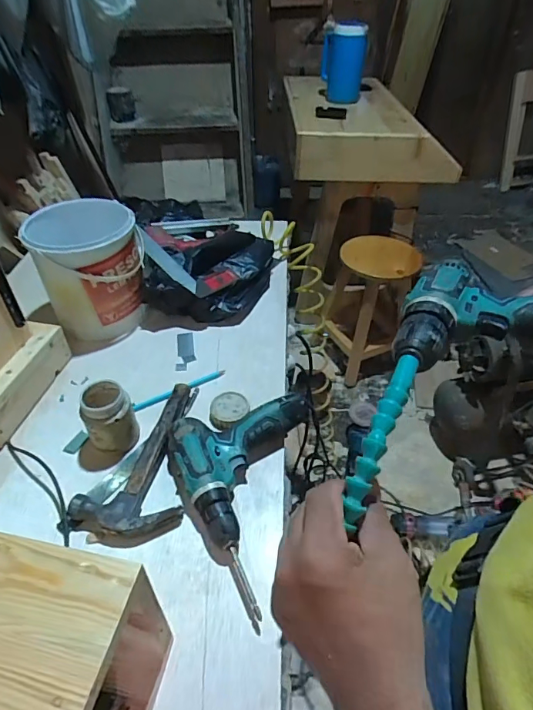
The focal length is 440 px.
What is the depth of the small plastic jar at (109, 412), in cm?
60.7
